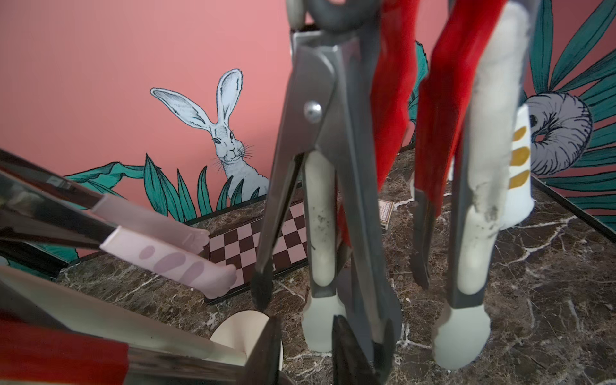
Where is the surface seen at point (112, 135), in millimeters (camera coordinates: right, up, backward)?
(-377, 115, -421)

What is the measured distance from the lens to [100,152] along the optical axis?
0.43 metres

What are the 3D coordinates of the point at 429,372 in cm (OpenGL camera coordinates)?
(17.8, -23.2, -30.7)

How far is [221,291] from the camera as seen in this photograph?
177mm

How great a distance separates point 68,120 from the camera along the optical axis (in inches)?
15.20

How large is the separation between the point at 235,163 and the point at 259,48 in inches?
9.38

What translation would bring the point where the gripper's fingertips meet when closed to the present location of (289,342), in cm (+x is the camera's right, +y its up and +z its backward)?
(-2.7, -17.5, -26.5)

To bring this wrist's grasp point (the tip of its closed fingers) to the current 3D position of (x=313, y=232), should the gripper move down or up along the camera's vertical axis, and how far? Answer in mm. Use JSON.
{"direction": "up", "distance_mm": 34}

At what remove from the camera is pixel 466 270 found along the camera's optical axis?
109mm

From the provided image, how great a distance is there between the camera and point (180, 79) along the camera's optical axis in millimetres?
396

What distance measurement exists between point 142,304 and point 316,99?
56.2 cm

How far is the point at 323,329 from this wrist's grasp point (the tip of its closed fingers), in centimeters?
5.4

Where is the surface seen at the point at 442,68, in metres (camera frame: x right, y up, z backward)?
(0.047, 0.042, -0.074)

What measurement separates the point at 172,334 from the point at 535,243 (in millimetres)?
579

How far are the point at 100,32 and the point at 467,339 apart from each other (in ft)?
1.83

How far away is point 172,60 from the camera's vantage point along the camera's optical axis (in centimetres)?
37.6

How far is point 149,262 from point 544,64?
74.6 centimetres

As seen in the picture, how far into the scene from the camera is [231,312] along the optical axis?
0.41m

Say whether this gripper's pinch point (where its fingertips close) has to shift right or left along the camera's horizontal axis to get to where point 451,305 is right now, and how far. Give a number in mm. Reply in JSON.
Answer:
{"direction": "right", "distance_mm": 84}

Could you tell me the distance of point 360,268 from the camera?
93mm

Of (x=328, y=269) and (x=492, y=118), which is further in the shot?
(x=328, y=269)

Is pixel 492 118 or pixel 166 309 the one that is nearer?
pixel 492 118

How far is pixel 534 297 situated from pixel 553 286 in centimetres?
4.0

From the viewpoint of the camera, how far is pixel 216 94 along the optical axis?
0.43m

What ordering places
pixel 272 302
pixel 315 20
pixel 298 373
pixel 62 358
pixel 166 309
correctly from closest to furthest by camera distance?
pixel 315 20, pixel 62 358, pixel 298 373, pixel 272 302, pixel 166 309

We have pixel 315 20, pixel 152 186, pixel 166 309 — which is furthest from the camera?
pixel 152 186

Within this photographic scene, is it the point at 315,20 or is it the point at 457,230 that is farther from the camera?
the point at 457,230
